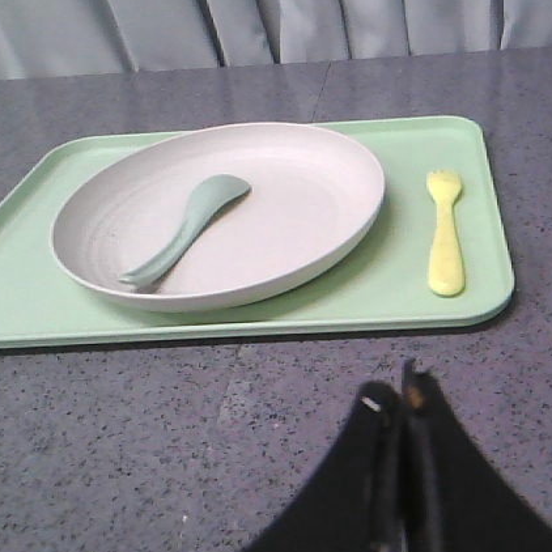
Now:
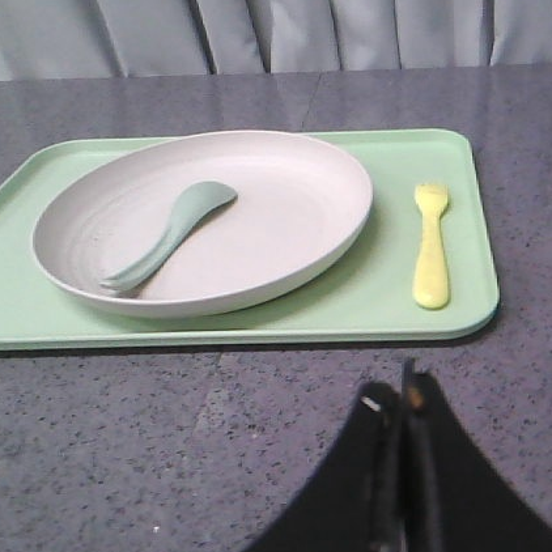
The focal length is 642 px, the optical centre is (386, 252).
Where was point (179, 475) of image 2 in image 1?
[205, 465]
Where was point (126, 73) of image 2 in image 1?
[136, 68]
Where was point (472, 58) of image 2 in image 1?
[482, 42]
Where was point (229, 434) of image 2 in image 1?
[252, 424]
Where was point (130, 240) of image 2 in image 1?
[147, 235]
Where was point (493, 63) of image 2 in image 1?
[504, 47]
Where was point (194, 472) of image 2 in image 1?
[219, 462]
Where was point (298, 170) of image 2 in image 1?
[311, 161]
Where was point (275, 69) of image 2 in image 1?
[284, 60]
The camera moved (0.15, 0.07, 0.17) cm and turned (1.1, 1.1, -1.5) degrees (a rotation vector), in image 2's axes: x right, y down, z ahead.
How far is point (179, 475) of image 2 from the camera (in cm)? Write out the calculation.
In image 1: (205, 465)
Lens distortion: small
Without the rotation = (205, 465) rotated by (-1.1, -1.1, 1.5) degrees = (185, 475)
Parallax in x = 185 − 179 = 6 px, too small to triangulate
Depth by eye ≈ 30.1 cm
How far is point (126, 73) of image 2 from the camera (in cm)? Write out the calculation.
In image 1: (136, 68)
Lens distortion: small
Without the rotation = (136, 68) rotated by (-1.1, -1.1, 1.5) degrees = (128, 73)
Parallax in x = 128 − 126 = 2 px, too small to triangulate
Depth by eye ≈ 77.1 cm
